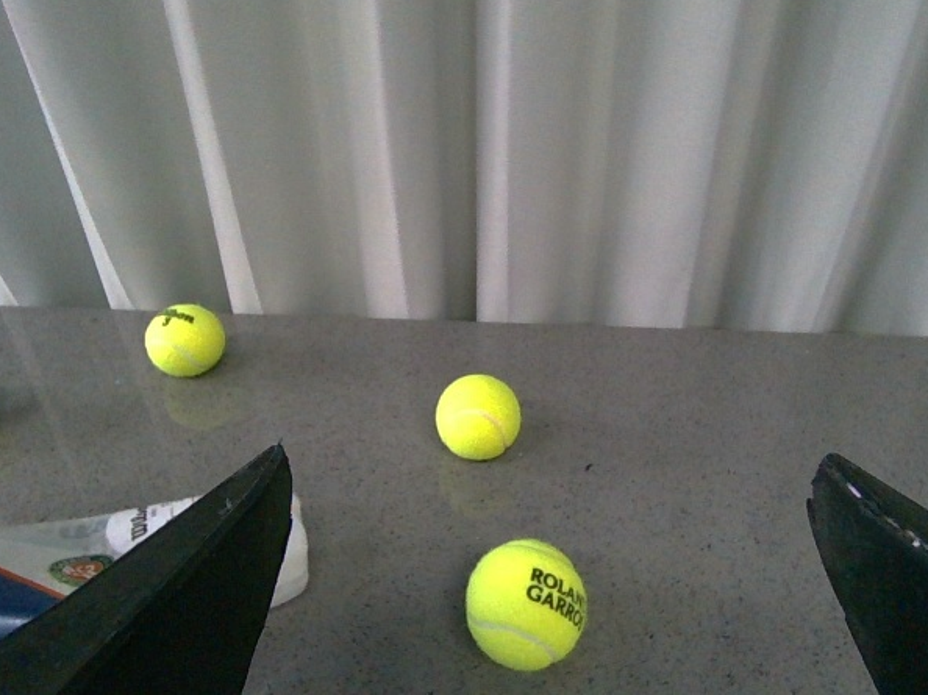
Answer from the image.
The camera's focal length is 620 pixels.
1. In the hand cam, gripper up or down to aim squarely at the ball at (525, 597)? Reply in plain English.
Down from the camera's view.
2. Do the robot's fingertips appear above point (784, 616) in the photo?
Yep.
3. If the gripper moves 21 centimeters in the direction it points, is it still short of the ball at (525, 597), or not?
Nope.
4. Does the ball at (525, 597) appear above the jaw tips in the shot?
Nope.
